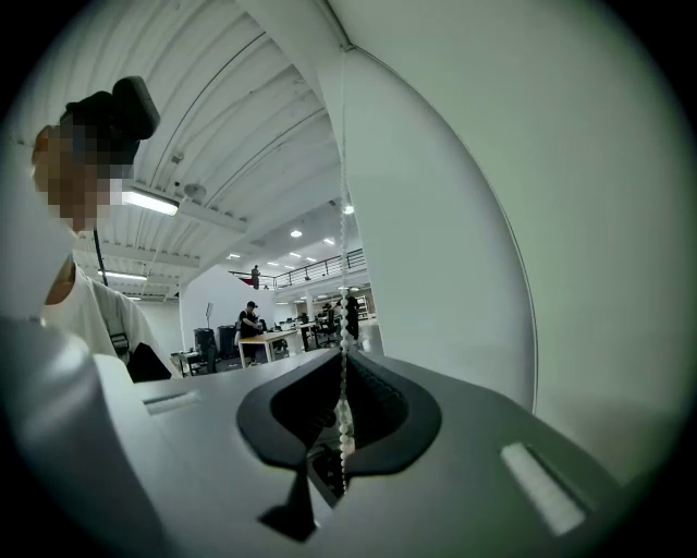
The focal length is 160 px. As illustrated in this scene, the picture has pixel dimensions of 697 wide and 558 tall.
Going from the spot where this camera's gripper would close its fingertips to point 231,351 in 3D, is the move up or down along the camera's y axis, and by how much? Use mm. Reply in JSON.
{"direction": "down", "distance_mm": 2090}

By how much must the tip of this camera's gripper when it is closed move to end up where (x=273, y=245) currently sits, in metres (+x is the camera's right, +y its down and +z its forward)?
(-1.877, -0.736, 3.831)

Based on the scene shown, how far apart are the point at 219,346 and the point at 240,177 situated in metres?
4.237

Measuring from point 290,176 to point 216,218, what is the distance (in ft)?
3.570

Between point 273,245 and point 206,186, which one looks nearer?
point 206,186

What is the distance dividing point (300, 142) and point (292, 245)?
296.6cm

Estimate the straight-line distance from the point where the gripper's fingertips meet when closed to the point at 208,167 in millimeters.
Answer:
1887

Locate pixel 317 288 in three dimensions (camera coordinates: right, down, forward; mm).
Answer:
(-865, 442, 4579)

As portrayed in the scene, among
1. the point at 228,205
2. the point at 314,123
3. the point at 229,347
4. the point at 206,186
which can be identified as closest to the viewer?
the point at 314,123

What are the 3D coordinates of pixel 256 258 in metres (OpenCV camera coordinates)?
(-2.483, -0.374, 4.112)

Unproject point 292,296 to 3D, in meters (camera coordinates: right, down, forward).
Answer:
(-1.641, 0.719, 4.675)

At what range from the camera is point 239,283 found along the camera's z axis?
4234 millimetres

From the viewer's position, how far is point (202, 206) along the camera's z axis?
4.802ft

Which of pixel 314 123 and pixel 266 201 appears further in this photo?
pixel 266 201

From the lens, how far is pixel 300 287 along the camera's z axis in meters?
4.587

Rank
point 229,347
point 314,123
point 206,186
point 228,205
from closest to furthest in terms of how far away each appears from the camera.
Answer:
point 314,123 < point 206,186 < point 228,205 < point 229,347

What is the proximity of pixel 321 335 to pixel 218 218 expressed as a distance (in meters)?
3.556

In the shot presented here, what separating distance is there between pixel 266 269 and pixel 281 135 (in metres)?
4.009

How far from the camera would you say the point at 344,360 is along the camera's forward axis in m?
0.095

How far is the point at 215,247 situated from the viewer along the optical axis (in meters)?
2.299

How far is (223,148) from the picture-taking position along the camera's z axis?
968mm

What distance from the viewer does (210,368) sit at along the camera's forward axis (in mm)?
2118

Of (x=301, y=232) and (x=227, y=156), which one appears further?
(x=301, y=232)

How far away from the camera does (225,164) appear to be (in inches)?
44.00

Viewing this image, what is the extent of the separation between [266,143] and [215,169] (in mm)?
570

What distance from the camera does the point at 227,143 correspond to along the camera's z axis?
0.933 meters

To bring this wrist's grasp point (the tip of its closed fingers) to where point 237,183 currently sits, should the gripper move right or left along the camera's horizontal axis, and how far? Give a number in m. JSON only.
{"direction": "left", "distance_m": 1.130}
